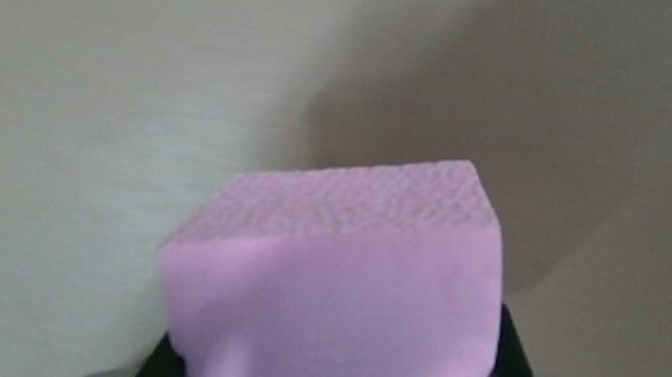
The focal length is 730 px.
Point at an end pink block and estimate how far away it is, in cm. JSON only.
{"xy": [335, 297], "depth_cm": 12.5}
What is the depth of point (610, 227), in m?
0.217
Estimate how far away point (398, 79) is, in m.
0.213
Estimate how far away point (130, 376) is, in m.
0.126
